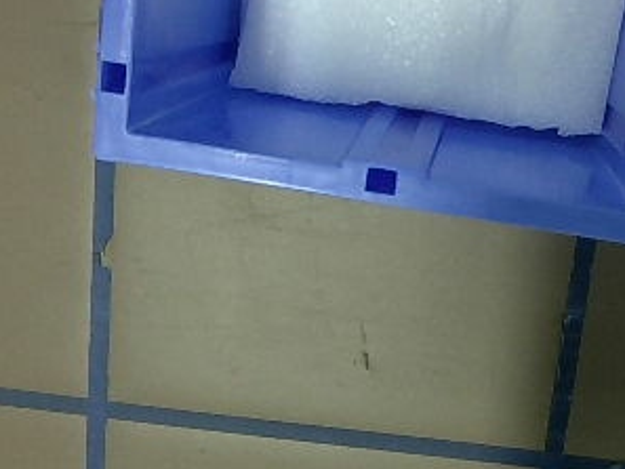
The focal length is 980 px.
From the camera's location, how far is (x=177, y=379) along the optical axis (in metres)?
0.525

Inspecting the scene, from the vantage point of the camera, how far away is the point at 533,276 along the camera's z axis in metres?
0.479

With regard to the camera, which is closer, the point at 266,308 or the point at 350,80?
the point at 350,80

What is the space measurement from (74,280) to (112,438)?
89 millimetres

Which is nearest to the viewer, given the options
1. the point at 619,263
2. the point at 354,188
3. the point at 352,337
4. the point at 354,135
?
the point at 354,188

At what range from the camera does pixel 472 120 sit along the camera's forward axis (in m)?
0.441

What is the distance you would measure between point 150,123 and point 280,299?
6.56 inches

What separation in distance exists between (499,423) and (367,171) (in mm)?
220

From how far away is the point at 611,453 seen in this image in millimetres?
497

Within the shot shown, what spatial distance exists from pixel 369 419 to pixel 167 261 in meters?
0.132

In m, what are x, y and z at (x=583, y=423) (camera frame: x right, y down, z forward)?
(0.140, 0.099, 0.495)

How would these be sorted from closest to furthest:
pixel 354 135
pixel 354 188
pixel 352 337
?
1. pixel 354 188
2. pixel 354 135
3. pixel 352 337

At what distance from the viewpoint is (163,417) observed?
532 mm

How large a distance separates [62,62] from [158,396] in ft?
0.583

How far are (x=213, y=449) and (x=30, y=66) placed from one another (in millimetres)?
216

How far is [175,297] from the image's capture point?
1.682 feet

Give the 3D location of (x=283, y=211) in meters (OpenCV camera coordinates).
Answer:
(-0.014, -0.012, 0.492)

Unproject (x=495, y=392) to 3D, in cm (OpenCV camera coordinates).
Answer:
(9.4, 8.2, 49.8)

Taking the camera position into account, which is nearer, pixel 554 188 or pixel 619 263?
pixel 554 188

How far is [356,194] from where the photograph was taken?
1.111 ft

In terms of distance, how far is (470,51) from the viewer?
1.385 ft

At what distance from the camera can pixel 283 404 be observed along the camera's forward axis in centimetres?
51.9

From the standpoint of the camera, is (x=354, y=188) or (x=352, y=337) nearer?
(x=354, y=188)
